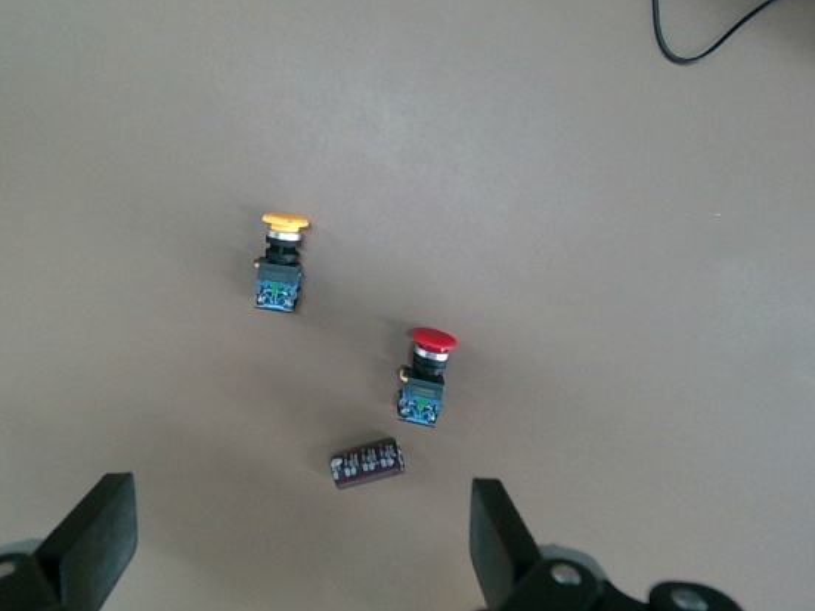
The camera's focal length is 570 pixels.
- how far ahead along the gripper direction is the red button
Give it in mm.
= 310
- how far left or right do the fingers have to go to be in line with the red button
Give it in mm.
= 88 right
